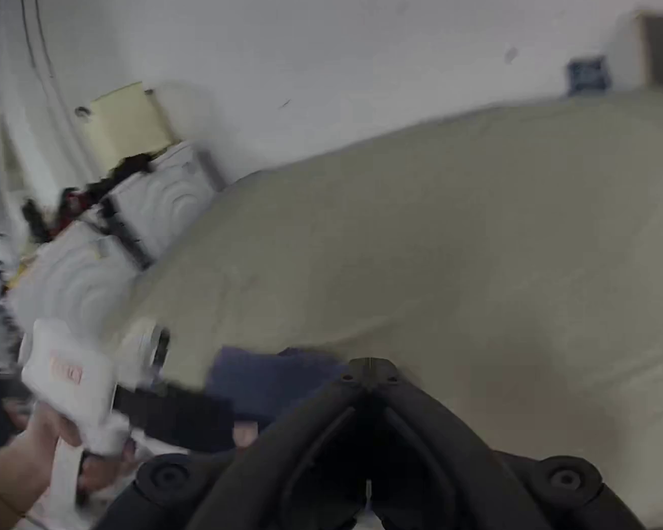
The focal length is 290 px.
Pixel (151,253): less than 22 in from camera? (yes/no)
no
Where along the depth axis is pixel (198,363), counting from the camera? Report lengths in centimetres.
roughly 45.2 cm
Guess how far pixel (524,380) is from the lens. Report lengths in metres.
roughly 0.192 m
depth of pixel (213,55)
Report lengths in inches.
roughly 45.0 in
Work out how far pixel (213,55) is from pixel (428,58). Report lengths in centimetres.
roughly 107.0 cm
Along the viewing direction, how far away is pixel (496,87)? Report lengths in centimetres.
roughly 82.0 cm
